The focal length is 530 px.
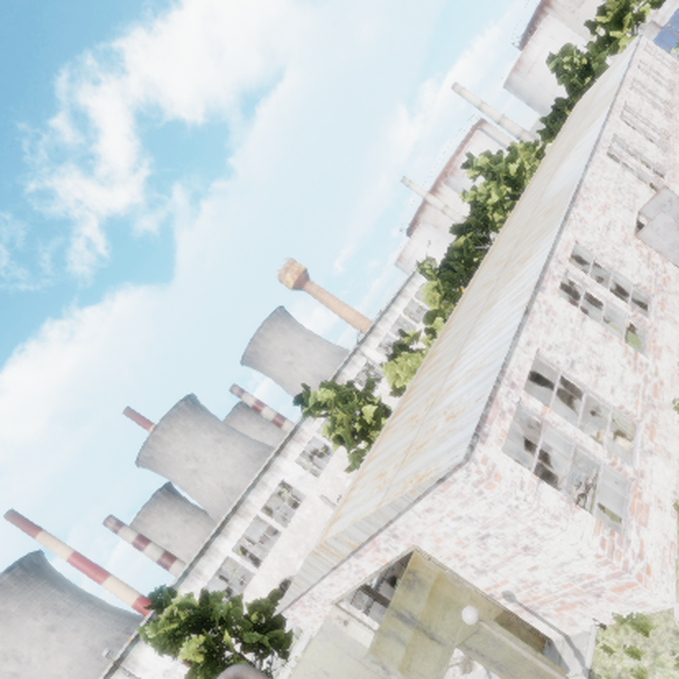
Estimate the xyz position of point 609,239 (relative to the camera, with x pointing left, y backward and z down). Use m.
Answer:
(-9.21, -17.97, -3.32)

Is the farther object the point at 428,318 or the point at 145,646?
the point at 428,318

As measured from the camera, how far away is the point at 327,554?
13.6 meters

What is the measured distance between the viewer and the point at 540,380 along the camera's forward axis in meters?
25.4

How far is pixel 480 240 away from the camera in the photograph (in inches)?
1991

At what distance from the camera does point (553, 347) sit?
42.1ft

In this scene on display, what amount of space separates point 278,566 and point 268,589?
6.42ft

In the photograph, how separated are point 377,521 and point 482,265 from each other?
16.6 metres

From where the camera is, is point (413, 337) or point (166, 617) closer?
point (166, 617)

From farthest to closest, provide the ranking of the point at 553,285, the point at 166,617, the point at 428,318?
the point at 428,318, the point at 166,617, the point at 553,285

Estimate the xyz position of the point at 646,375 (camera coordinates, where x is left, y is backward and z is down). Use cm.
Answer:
(-826, -1368, 101)

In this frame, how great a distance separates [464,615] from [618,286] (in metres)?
20.0

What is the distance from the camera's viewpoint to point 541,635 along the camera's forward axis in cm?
1162

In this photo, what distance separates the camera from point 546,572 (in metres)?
10.3

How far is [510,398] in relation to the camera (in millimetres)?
11071

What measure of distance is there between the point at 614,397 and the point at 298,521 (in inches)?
1387

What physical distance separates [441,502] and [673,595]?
4.70 m

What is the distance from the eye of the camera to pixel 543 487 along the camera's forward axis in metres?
9.81

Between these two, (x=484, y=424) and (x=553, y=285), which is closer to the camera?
(x=484, y=424)

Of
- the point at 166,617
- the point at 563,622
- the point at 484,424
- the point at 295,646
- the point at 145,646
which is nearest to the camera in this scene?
the point at 484,424

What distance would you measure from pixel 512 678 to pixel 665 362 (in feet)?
31.1

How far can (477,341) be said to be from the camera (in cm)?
1483

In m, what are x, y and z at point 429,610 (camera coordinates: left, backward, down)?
(-2.07, -11.20, 6.17)
